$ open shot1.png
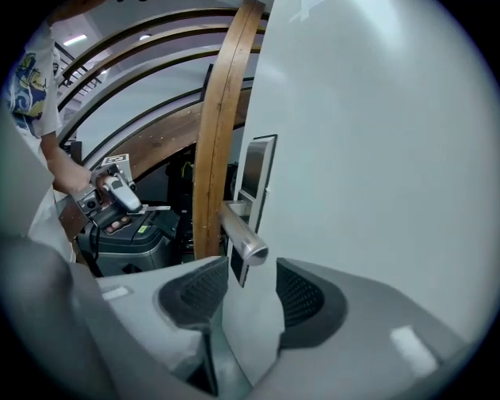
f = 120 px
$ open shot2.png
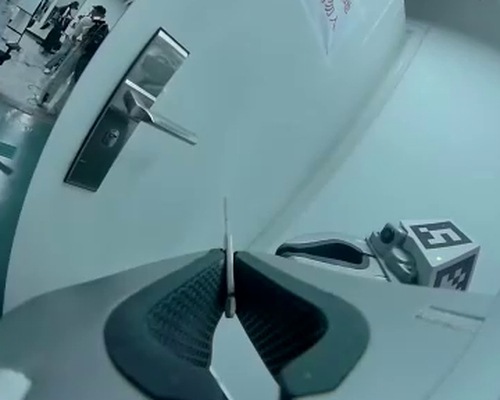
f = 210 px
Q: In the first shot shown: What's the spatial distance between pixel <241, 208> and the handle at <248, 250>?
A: 9.2 centimeters
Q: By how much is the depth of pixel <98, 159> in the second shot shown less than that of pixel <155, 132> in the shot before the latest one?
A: 13.4 centimeters
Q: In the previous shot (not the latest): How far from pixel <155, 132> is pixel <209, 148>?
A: 30.7 centimeters
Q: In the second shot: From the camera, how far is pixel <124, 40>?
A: 21.7 centimeters
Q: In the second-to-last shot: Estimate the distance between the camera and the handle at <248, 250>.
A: 10.8 centimeters
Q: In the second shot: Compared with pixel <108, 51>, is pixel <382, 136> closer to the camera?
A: no
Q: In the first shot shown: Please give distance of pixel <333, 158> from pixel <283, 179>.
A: 6.6 centimeters
